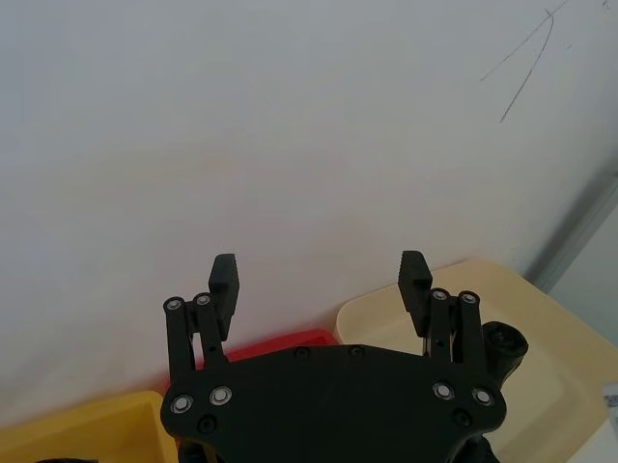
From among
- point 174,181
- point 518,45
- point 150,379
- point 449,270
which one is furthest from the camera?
point 449,270

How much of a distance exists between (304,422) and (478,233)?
562mm

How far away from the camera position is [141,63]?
200 millimetres

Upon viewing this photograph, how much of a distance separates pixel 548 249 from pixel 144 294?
873mm

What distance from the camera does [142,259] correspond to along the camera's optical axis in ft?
0.860

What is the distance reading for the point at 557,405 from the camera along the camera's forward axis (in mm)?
529

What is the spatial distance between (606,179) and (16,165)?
3.270ft

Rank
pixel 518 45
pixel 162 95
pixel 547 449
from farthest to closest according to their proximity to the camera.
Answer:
1. pixel 547 449
2. pixel 518 45
3. pixel 162 95

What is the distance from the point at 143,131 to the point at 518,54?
0.388 metres

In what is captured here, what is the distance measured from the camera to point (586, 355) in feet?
1.838

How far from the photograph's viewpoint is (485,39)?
0.358 meters

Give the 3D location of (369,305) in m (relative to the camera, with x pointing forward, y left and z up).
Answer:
(0.502, -0.081, -0.095)

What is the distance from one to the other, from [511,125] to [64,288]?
49.8cm

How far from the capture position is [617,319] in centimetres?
78.3

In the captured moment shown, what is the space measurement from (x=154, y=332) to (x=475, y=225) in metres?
0.467

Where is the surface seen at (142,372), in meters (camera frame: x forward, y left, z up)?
(0.316, 0.139, -0.117)

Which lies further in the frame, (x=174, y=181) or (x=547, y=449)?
(x=547, y=449)

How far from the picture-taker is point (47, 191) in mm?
204

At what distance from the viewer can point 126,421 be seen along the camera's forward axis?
1.056ft

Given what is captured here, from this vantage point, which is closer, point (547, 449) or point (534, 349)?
point (547, 449)

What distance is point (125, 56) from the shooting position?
0.194 meters

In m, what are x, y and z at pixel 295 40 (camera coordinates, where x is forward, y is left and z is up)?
(0.246, 0.008, 0.125)

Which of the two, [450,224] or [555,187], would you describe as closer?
[450,224]
